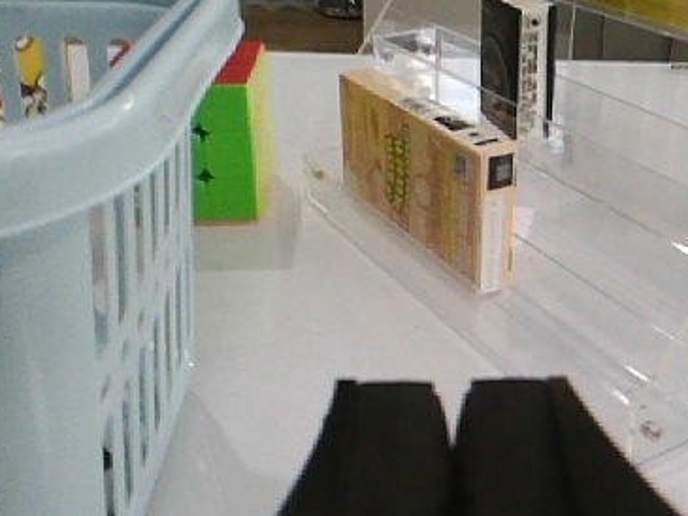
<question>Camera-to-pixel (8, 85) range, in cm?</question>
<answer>It's 40.3 cm away.</answer>
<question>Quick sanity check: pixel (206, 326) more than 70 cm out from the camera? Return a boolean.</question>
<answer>False</answer>
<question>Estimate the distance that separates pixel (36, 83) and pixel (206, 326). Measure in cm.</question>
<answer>approx 14.3 cm</answer>
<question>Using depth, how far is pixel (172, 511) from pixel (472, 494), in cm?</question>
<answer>~29.8 cm</answer>
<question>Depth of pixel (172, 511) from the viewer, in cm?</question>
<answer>Pixel (172, 511) sits about 37.2 cm away.</answer>
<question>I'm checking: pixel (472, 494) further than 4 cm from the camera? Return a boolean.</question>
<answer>True</answer>
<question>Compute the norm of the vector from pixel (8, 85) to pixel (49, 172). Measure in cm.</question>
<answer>They're about 21.4 cm apart.</answer>
